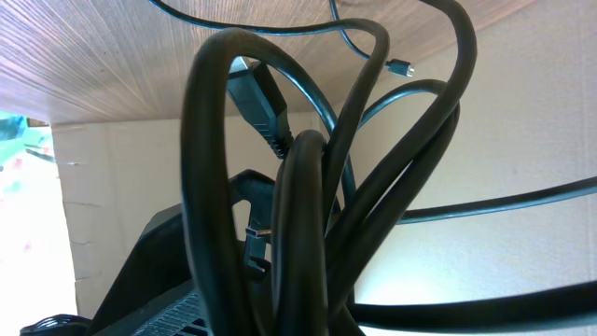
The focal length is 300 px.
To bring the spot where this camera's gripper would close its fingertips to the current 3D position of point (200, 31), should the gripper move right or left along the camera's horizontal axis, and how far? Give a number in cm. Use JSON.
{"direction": "left", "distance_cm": 11.2}

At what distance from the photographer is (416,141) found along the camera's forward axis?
92 millimetres

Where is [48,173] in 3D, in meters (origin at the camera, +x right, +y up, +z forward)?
(-1.695, -0.028, 2.020)

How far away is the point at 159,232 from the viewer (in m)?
0.15

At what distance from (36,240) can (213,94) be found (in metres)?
2.69

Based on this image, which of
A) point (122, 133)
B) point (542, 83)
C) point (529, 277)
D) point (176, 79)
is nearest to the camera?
point (542, 83)

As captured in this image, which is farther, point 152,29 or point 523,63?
point 523,63

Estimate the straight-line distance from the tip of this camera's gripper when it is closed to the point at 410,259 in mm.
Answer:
611

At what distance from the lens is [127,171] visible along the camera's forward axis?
0.86m

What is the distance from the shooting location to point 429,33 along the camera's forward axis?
0.42 metres

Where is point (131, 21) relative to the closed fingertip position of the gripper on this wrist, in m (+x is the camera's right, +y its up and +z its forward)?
(-0.168, 0.183, 0.208)

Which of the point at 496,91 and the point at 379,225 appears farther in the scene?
the point at 496,91

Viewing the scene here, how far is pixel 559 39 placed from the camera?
331 millimetres

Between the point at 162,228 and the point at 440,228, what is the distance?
51.3 centimetres

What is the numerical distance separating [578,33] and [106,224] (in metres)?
1.05

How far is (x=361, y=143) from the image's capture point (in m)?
0.81

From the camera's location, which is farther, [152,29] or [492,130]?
[492,130]

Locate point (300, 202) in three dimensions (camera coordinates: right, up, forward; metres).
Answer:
(0.000, -0.007, 0.069)

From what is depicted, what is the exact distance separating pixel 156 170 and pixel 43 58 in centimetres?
53.8

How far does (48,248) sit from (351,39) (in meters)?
2.53

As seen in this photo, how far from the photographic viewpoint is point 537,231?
1.225 feet

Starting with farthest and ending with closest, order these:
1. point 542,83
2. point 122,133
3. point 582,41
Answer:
point 122,133 → point 542,83 → point 582,41

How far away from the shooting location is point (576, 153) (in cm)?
32.6

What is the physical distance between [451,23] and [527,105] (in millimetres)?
141

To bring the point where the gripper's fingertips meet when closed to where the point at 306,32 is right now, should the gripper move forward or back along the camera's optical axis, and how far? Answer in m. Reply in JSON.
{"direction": "forward", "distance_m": 0.268}

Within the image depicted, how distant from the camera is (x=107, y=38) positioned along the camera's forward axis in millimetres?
338

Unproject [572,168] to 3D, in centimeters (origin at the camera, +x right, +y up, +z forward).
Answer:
(30.3, 0.1, 33.2)
